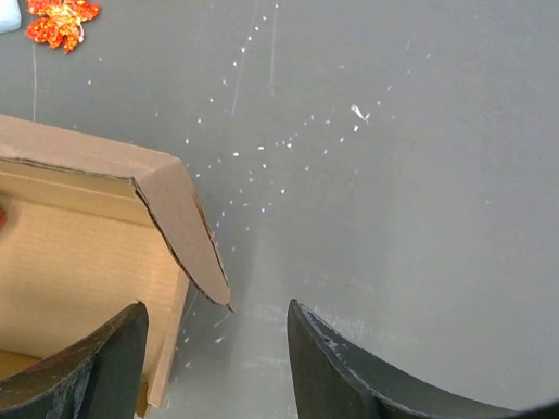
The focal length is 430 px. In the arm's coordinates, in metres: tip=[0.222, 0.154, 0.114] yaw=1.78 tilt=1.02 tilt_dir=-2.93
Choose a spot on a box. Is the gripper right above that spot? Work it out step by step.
Box: pixel (105, 231)
Going straight down, the gripper lands at: (218, 314)
Offset right in the image: about -0.067 m
Offset up in the image: about 0.048 m
Image right, in the arm's axes = (cos(yaw), sin(yaw)) = (cos(1.78), sin(1.78)) = (-0.208, 0.978)
Image up, in the arm's axes = (-sin(yaw), cos(yaw)) = (-0.978, -0.208)
Move = offset right * image right + offset up * image up = -0.067 * (-0.208, 0.978) + 0.048 * (-0.978, -0.208) = (-0.033, -0.076) m
Target = tip + move = (0.222, 0.154) + (-0.033, -0.076) = (0.189, 0.078) m
Length of the move = sqrt((-0.033)^2 + (-0.076)^2) = 0.083 m
Lined up (within 0.02 m)? 0.083 >= 0.02, so no
